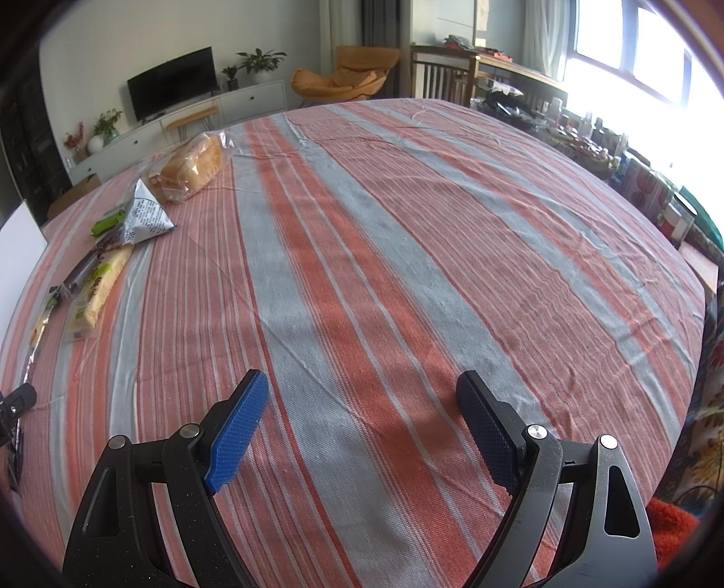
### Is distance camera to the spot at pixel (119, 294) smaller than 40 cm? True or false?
True.

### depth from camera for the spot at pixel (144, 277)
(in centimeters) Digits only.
16.9

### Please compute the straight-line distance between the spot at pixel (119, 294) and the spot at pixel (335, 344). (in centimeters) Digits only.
17.8

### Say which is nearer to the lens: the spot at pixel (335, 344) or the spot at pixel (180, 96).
spot at pixel (335, 344)

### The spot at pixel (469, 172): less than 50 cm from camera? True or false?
True.

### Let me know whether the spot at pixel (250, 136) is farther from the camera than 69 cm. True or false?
False.

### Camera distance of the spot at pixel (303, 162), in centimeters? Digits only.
27.0

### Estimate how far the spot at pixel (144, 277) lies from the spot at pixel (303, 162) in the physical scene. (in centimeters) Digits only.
19.6

